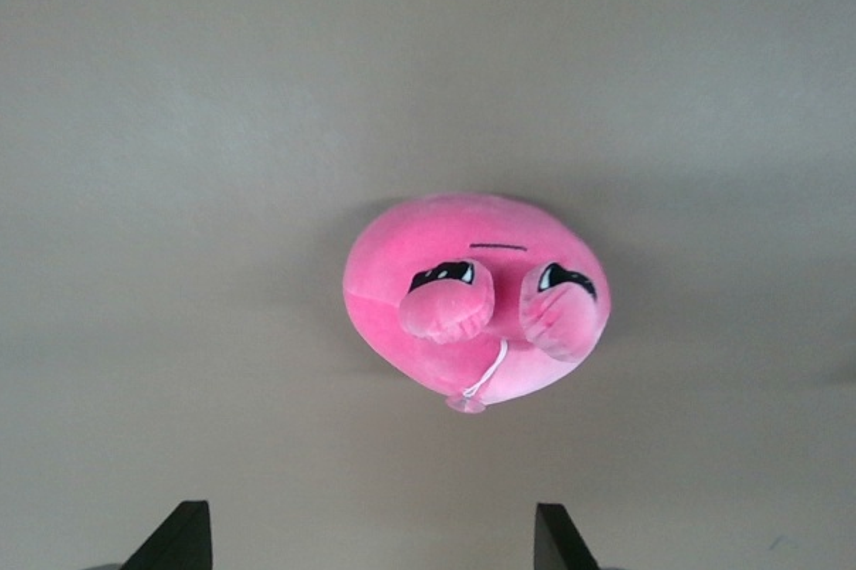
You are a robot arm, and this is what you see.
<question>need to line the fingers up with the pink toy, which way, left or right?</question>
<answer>right</answer>
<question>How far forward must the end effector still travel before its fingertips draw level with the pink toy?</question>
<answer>12.6 cm</answer>
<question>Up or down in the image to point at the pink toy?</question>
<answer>up</answer>
